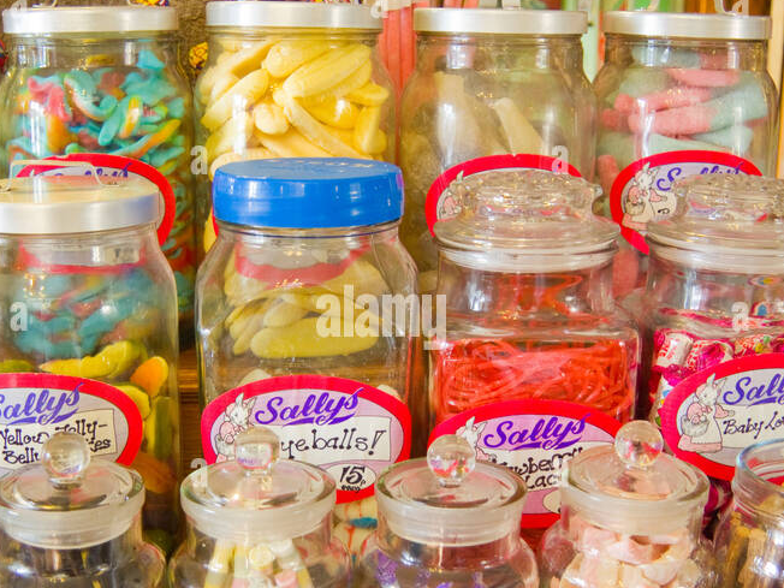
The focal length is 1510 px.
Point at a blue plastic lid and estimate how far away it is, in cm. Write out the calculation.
Position in the image: (308, 194)
Edges: (213, 194), (402, 192)
Span in pixels = sqrt((402 - 213)**2 + (194 - 192)**2) = 189 px
Physical span ~ 11.0 cm
Distance = focal length * physical span / span in pixels = 1510 * 11.0 / 189 = 87.9 cm
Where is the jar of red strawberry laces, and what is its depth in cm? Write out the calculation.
Position in the image: (532, 330)
Edges: (526, 170), (538, 530)
Span in pixels = sqrt((538 - 526)**2 + (530 - 170)**2) = 360 px
Physical span ~ 21.9 cm
Distance = focal length * physical span / span in pixels = 1510 * 21.9 / 360 = 91.9 cm
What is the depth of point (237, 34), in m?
1.043
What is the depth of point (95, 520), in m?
0.799
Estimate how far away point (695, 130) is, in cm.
109.1
